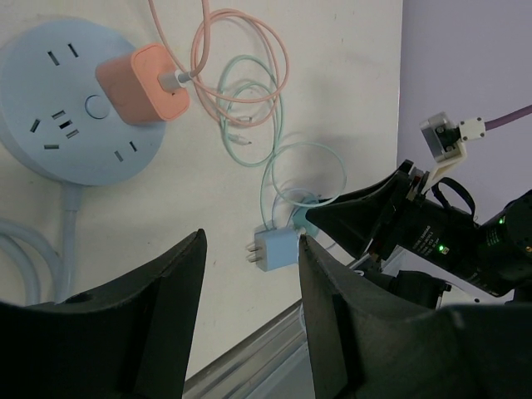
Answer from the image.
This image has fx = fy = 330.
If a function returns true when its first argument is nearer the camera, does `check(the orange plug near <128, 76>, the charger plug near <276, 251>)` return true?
Yes.

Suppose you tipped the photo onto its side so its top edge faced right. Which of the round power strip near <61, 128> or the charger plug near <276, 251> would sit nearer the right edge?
The round power strip.

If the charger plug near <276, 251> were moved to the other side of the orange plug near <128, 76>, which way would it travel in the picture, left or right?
Left.

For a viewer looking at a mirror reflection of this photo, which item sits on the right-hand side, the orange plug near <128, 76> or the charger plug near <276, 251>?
The orange plug.

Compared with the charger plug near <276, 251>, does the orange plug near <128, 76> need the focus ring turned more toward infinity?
No.

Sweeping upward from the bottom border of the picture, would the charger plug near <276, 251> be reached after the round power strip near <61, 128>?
No.

